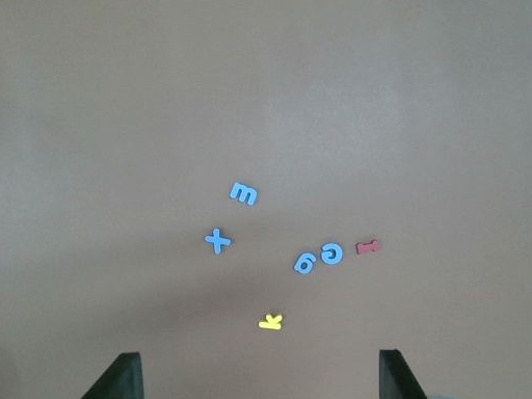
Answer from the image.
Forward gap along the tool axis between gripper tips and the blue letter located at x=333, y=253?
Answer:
about 0.435 metres
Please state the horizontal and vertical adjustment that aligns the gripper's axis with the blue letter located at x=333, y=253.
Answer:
right 0.082 metres and down 0.055 metres
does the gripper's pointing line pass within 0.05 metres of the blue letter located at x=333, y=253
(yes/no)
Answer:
no
